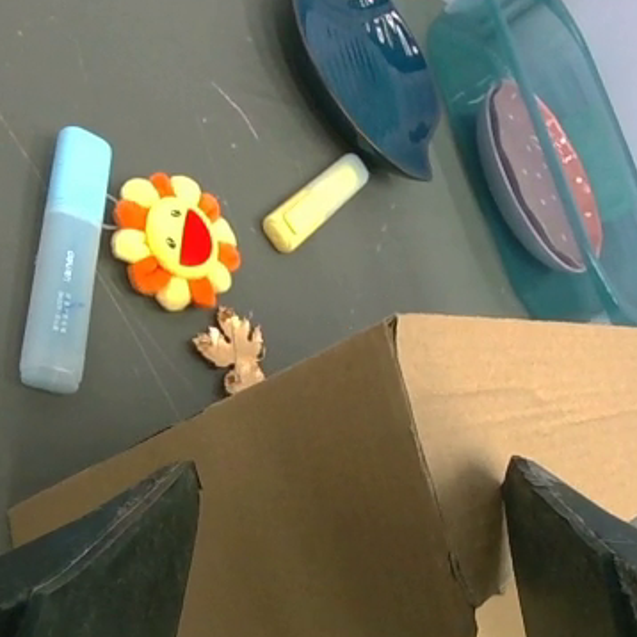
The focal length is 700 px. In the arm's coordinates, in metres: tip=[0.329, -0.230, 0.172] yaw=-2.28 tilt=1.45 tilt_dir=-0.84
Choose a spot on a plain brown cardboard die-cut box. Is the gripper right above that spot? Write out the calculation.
Plain brown cardboard die-cut box: pixel (353, 474)
Going straight down, the gripper lands at: (347, 476)
Gap right in the image ~ -0.004 m
Gap up in the image ~ -0.002 m
Image right, in the arm's axes = (cos(yaw), sin(yaw)) = (cos(-2.28), sin(-2.28)) = (-0.651, -0.759)
Image up, in the arm's axes = (-sin(yaw), cos(yaw)) = (0.759, -0.651)
Move = gap right * image right + gap up * image up = -0.004 * (-0.651, -0.759) + (-0.002) * (0.759, -0.651) = (0.001, 0.004) m
New position = tip + move = (0.329, -0.230) + (0.001, 0.004) = (0.330, -0.226) m
Distance to move = sqrt(0.001**2 + 0.004**2) = 0.004 m
Lined up (within 0.02 m)? 0.004 < 0.02, so yes
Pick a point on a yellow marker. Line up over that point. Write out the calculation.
Yellow marker: pixel (308, 209)
Going straight down, the gripper lands at: (347, 476)
Gap right in the image ~ 0.099 m (measured parallel to the ground, though from here the point appears left of the landing spot)
Gap up in the image ~ 0.235 m
Image right, in the arm's axes = (cos(yaw), sin(yaw)) = (cos(-2.28), sin(-2.28)) = (-0.651, -0.759)
Image up, in the arm's axes = (-sin(yaw), cos(yaw)) = (0.759, -0.651)
Move = gap right * image right + gap up * image up = 0.099 * (-0.651, -0.759) + 0.235 * (0.759, -0.651) = (0.114, -0.228) m
New position = tip + move = (0.329, -0.230) + (0.114, -0.228) = (0.443, -0.458) m
Distance to move = sqrt(0.114**2 + (-0.228)**2) = 0.255 m
Lined up already (within 0.02 m)? 0.255 >= 0.02, so no
